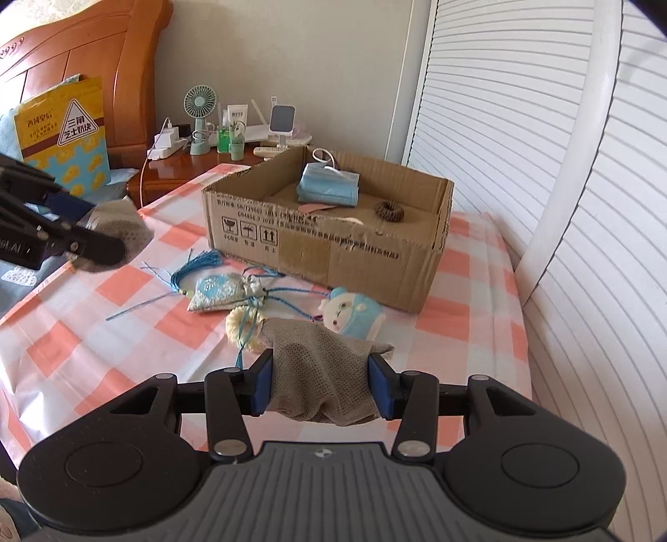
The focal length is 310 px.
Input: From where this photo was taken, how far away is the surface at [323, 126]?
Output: 97.7 cm
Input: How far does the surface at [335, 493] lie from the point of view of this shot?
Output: 4.5 cm
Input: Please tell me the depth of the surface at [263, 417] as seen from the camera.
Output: 20.7 cm
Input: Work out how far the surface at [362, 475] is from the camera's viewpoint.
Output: 4.9 cm
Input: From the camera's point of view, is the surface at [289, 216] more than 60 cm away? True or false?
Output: False
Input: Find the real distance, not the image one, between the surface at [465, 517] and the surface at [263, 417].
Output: 19.1 cm
